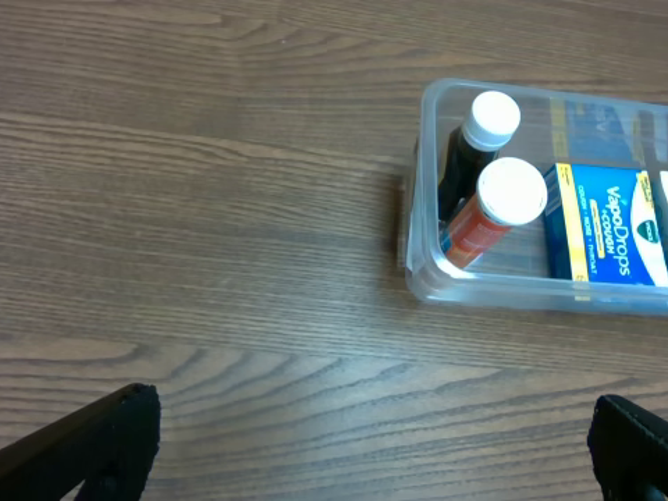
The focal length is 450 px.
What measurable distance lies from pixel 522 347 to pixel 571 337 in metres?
0.042

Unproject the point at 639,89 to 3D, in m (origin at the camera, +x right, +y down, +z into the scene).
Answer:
(0.301, -0.159, 0.419)

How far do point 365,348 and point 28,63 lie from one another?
339mm

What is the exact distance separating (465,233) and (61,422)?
21.1cm

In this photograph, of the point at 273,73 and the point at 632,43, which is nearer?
the point at 273,73

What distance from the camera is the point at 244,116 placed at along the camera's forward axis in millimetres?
370

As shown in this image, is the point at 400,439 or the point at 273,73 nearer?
the point at 400,439

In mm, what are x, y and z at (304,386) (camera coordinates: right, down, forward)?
(-20, 91, 307)

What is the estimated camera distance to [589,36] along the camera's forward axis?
43.4cm

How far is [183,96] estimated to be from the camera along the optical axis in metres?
0.371

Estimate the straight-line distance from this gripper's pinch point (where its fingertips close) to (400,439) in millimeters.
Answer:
229

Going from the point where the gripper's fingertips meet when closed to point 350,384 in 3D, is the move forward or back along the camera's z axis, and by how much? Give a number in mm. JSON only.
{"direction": "forward", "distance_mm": 215}

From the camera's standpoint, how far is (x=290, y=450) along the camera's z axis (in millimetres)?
294

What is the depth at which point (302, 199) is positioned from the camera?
1.152 ft

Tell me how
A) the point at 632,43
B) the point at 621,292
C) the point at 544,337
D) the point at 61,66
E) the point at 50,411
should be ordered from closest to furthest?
the point at 621,292 < the point at 50,411 < the point at 544,337 < the point at 61,66 < the point at 632,43

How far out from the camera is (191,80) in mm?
377

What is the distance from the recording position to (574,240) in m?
0.322

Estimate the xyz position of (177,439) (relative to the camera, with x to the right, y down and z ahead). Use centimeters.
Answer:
(-9.8, 11.9, 29.2)

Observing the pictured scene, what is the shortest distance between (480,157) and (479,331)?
5.21 inches

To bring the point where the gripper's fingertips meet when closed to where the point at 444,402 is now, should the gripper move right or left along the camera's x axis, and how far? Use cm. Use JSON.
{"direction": "right", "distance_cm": 7.0}

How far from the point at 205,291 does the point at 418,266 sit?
0.149 meters

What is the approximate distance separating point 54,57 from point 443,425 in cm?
40.6

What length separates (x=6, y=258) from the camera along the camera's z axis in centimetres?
32.0

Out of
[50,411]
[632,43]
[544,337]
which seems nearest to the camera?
[50,411]

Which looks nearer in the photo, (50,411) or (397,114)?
(50,411)

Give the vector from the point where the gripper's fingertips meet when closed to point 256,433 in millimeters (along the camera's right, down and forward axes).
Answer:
(-57, 84, 201)

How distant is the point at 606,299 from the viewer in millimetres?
275
